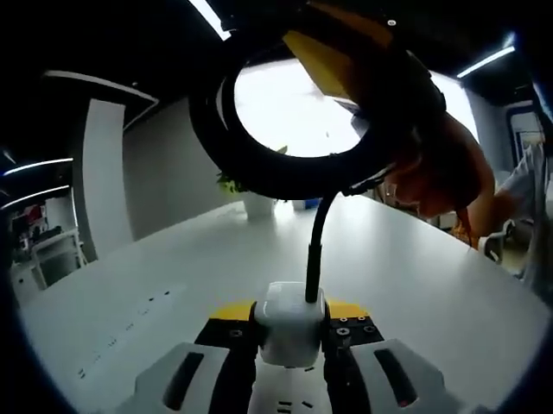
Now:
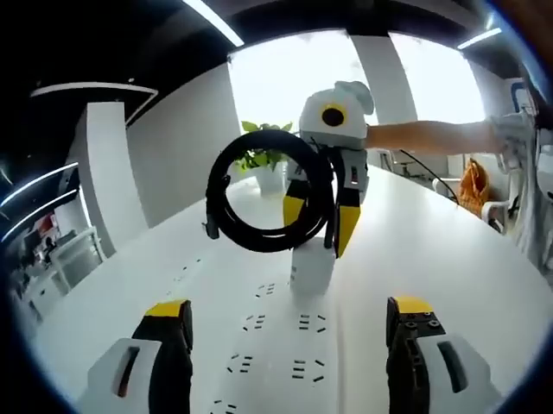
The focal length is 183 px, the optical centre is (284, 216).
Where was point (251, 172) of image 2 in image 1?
[238, 196]
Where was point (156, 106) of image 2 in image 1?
[156, 116]
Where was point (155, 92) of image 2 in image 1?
[156, 101]
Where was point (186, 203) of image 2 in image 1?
[173, 221]
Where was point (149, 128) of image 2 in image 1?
[145, 138]
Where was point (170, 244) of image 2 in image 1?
[142, 266]
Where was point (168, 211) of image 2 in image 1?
[155, 226]
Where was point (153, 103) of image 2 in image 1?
[153, 113]
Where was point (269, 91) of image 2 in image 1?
[267, 115]
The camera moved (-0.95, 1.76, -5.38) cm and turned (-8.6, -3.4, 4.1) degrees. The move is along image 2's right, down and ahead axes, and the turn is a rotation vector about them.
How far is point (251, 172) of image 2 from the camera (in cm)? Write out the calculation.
In image 1: (238, 196)
Lens distortion: small
With the camera's turn undone = (238, 196) rotated by (8.6, 3.4, -4.1) degrees = (246, 171)
Disparity in x = 246 - 251 = -5 px, too small to triangulate
Depth by eye ≈ 83.5 cm
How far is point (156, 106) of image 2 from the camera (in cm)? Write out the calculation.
In image 1: (156, 116)
Lens distortion: too large to triangulate
Depth by eye ≈ 200.2 cm
